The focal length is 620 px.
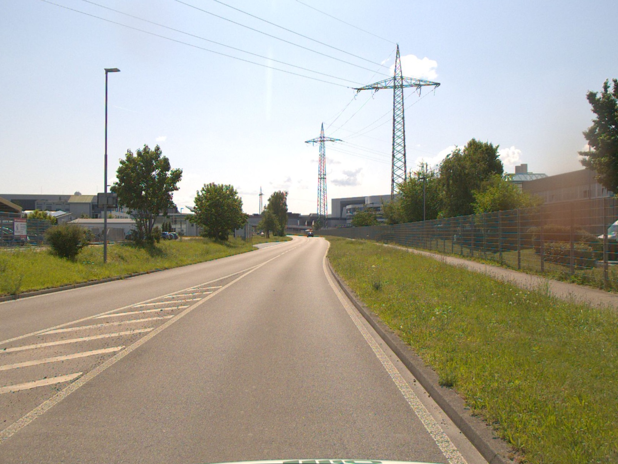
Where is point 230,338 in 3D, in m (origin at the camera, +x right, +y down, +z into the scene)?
(-1.13, 1.47, 8.96)

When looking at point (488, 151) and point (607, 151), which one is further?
point (488, 151)

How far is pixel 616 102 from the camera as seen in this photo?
29.7 m

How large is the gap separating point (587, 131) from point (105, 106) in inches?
868

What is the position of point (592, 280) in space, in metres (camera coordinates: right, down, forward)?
(7.08, 1.14, 15.72)

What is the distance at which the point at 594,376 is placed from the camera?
6026mm

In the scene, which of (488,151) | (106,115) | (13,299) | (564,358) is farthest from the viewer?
(488,151)

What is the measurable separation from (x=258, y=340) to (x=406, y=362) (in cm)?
242

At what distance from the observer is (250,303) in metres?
13.6

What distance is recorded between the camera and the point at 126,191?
40543 millimetres

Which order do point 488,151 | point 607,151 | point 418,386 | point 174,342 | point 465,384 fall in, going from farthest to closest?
point 488,151, point 607,151, point 174,342, point 418,386, point 465,384

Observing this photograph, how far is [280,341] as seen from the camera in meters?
8.83

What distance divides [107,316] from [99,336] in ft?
7.61

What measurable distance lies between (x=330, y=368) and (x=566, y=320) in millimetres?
4319

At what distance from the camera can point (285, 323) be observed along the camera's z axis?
420 inches

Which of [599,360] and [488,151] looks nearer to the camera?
[599,360]

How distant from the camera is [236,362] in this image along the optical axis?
24.7 ft

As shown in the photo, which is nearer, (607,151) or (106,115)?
(106,115)

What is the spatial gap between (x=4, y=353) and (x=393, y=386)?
16.5ft

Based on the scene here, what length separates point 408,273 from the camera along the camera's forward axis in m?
20.0

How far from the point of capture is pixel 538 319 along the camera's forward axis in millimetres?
9340

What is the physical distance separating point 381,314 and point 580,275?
320 inches

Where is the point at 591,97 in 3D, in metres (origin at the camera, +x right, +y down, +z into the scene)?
(13.53, -6.12, 30.02)
